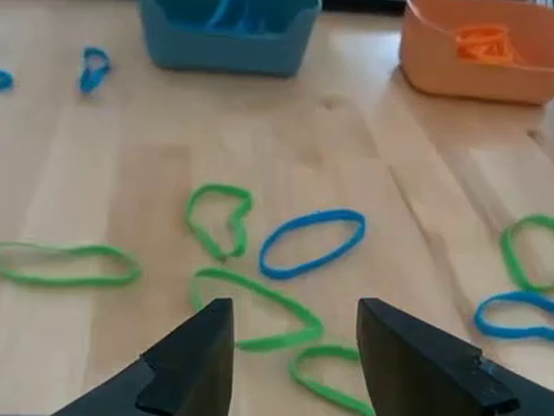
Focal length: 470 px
> Which way should the end effector shift to line up with the orange basket at pixel (497, 48), left or right?
For the orange basket at pixel (497, 48), it's right.
> If you want to line up with the glossy teal basket at pixel (232, 10), is it a left or a right move?
Looks like left.
> Checking: how far is the glossy teal basket at pixel (232, 10) from my camera right now?
450mm, roughly.
> The orange basket at pixel (497, 48): how far in front of the fingers, along the direction the hand points?
The orange basket at pixel (497, 48) is 354mm ahead.
> up or down in the cam view to aim at the orange basket at pixel (497, 48)
Go up.
